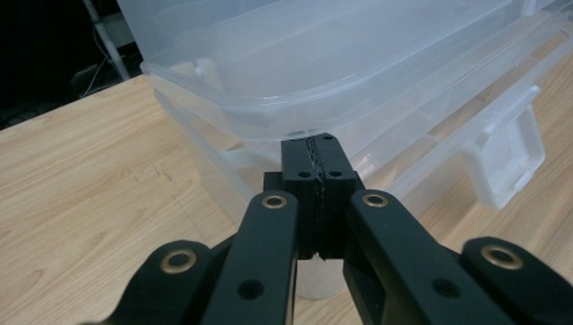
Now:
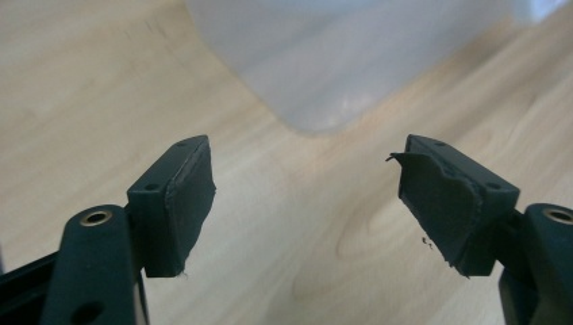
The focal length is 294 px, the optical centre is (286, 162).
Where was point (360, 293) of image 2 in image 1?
out of view
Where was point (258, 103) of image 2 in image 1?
hidden
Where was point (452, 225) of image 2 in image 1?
on the gripper
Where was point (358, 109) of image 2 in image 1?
hidden
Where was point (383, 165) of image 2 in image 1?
out of view
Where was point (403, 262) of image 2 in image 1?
out of view
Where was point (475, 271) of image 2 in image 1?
on the gripper
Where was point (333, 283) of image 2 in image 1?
out of view
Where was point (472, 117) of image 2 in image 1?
hidden
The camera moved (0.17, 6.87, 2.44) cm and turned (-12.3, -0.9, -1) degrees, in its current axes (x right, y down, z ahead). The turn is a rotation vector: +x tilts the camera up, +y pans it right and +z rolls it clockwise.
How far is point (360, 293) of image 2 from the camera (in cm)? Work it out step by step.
In image 1: out of view, so can't triangulate
Depth: about 14.5 cm
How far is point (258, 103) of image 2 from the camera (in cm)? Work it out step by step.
In image 1: hidden, so can't triangulate
Depth: about 21.1 cm
